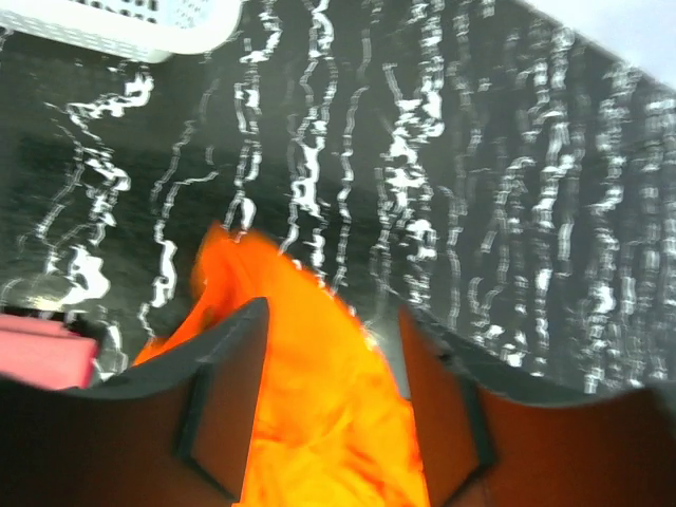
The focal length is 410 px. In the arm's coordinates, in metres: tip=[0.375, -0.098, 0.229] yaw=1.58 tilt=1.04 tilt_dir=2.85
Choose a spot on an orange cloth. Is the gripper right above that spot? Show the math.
Orange cloth: at (334, 443)
Where the gripper would land: (219, 303)
Gap right in the image: about 0.103 m
Gap up in the image: about -0.123 m
Image right, in the arm's axes = (cos(yaw), sin(yaw)) = (cos(1.58), sin(1.58)) = (-0.009, 1.000)
Image up, in the arm's axes = (-sin(yaw), cos(yaw)) = (-1.000, -0.009)
Move = gap right * image right + gap up * image up = 0.103 * (-0.009, 1.000) + (-0.123) * (-1.000, -0.009) = (0.122, 0.104) m
Target = tip + move = (0.375, -0.098) + (0.122, 0.104) = (0.497, 0.006) m
Length of the move = sqrt(0.122^2 + 0.104^2) = 0.160 m
Lined up (within 0.02 m)? 0.160 >= 0.02, so no
